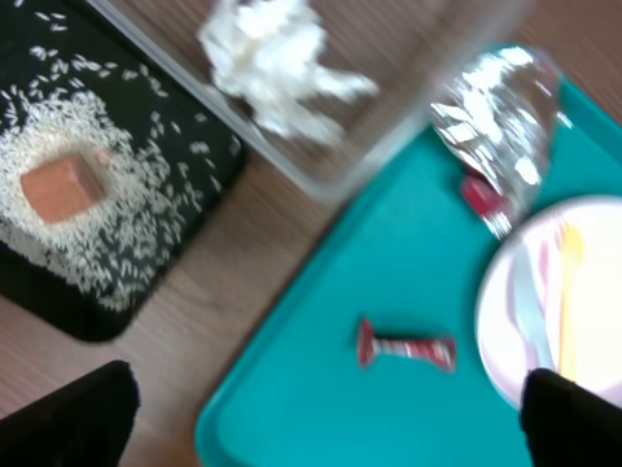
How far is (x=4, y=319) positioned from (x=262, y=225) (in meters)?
0.210

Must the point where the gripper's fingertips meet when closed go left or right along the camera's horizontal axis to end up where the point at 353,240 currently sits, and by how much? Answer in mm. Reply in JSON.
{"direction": "right", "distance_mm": 29}

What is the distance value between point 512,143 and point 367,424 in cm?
25.4

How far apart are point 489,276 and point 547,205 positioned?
74 millimetres

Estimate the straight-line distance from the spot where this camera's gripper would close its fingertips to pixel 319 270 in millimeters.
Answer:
230

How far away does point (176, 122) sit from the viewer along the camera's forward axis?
0.301 m

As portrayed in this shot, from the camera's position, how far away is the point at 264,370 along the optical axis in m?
0.344

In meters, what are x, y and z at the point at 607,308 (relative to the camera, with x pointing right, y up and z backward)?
(0.249, -0.063, -0.340)

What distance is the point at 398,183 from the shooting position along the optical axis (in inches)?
12.51

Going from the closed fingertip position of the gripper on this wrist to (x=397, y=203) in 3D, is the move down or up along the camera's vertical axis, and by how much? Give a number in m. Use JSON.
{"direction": "up", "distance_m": 0.057}

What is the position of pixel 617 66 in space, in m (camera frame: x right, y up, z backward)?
(0.235, 0.128, -0.310)

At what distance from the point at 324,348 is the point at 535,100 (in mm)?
240

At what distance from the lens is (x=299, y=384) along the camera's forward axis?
0.348m

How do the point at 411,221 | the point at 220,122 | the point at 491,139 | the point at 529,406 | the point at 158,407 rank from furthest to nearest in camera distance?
the point at 158,407 > the point at 411,221 > the point at 220,122 > the point at 491,139 > the point at 529,406

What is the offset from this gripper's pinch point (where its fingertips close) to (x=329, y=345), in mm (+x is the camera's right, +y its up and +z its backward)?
(12, -57, -247)

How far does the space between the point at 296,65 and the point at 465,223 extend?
0.573 ft

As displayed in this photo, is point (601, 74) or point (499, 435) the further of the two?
point (499, 435)

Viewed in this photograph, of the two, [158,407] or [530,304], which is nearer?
[530,304]

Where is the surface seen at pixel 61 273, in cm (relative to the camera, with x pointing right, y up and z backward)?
(-18.5, -2.9, -31.9)

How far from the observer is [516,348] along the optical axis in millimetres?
341

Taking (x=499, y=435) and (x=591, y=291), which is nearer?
(x=591, y=291)

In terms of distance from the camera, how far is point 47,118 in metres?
0.296

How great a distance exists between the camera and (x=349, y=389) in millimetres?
351

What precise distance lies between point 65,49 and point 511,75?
0.994 feet

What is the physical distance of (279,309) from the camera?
0.322 metres

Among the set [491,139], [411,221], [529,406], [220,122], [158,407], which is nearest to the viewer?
[529,406]

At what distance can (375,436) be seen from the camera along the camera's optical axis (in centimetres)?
36.1
